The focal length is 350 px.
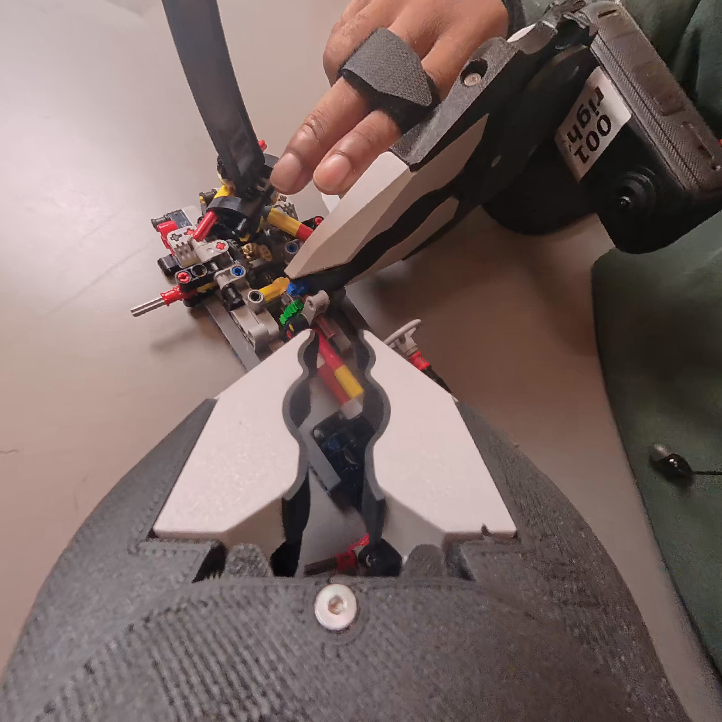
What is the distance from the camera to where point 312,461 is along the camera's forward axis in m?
0.17

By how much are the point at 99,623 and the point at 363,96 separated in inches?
7.08

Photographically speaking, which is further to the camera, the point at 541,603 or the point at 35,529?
the point at 35,529

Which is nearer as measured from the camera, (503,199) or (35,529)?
(35,529)

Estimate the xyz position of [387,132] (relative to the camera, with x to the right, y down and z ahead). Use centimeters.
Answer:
(1.0, -9.2, 14.5)

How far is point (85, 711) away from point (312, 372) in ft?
0.33

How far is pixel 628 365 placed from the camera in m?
0.26

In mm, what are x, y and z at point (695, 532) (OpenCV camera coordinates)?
(196, 101, 219)

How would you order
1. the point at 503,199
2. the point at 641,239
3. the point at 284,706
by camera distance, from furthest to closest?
the point at 503,199 → the point at 641,239 → the point at 284,706

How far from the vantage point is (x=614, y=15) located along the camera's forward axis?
6.55 inches

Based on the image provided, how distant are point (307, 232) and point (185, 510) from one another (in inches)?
5.84

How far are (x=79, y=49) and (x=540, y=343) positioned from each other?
0.36 m

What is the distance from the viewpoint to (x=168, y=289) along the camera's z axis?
185 mm

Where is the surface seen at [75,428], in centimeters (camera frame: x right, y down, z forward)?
(-13.0, 3.1, 15.0)

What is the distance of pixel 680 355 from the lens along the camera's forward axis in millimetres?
240

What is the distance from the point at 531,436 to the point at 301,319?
16.2 centimetres

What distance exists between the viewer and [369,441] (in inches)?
6.49

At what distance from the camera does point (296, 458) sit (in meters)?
0.08

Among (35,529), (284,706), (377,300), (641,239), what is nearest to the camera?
(284,706)

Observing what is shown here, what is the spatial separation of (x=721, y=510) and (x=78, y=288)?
37.0cm

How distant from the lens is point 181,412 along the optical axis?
0.17 meters

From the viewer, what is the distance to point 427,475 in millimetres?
75

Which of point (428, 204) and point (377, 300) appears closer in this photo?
point (428, 204)
